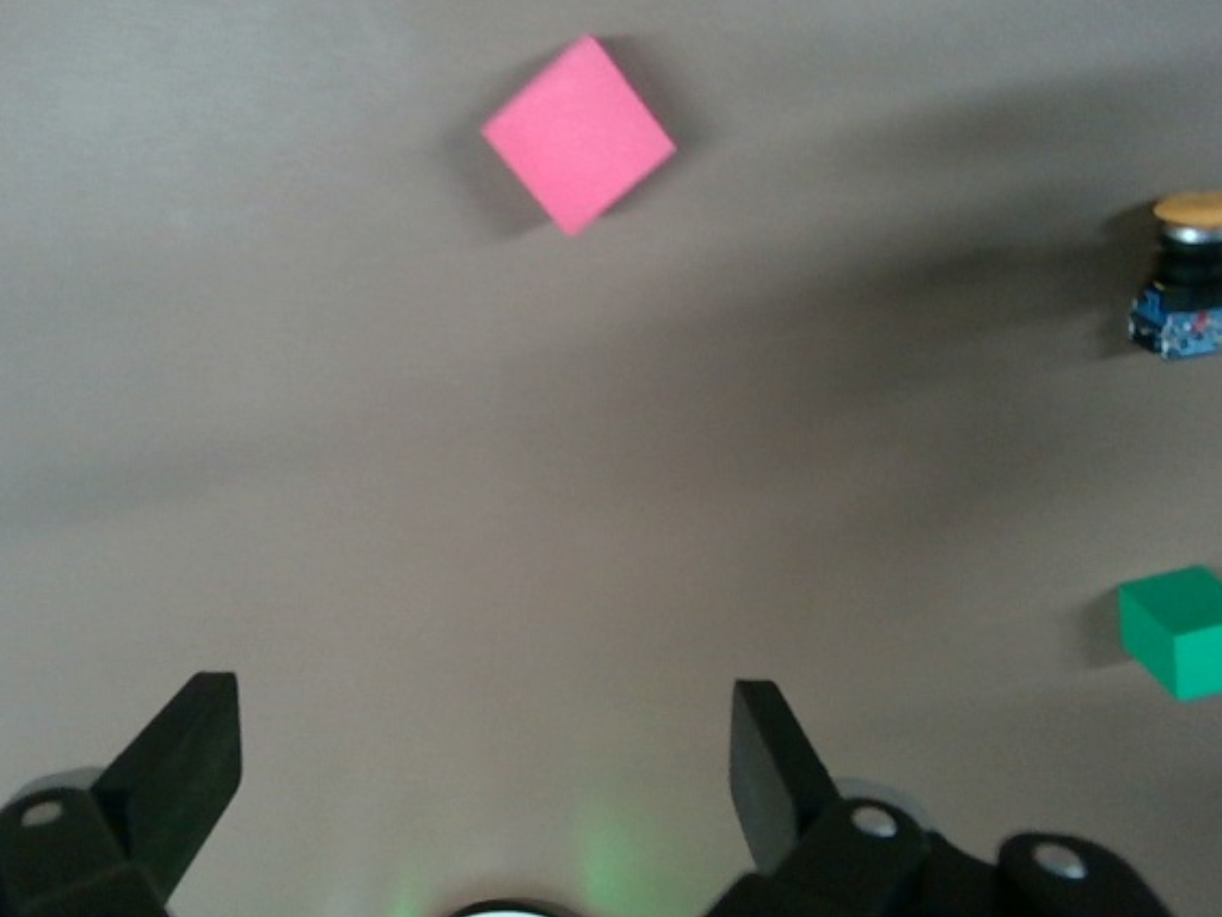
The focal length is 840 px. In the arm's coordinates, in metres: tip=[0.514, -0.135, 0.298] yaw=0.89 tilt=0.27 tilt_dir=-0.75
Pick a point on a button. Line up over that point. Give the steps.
Button: at (1186, 277)
Spot straight below the gripper: (528, 330)
Gap right in the picture ~ 0.327 m
Gap up in the picture ~ 0.029 m
Picture right, in the arm's axes = (cos(yaw), sin(yaw)) = (cos(0.89), sin(0.89)) = (0.629, 0.777)
Picture up, in the arm's axes = (-sin(yaw), cos(yaw)) = (-0.777, 0.629)
Move = gap right * picture right + gap up * picture up = 0.327 * (0.629, 0.777) + 0.029 * (-0.777, 0.629) = (0.183, 0.272) m
Goal = tip + move = (0.514, -0.135) + (0.183, 0.272) = (0.697, 0.137) m
Distance to move = sqrt(0.183**2 + 0.272**2) = 0.328 m
Lined up before moving (within 0.02 m)? 0.328 >= 0.02, so no
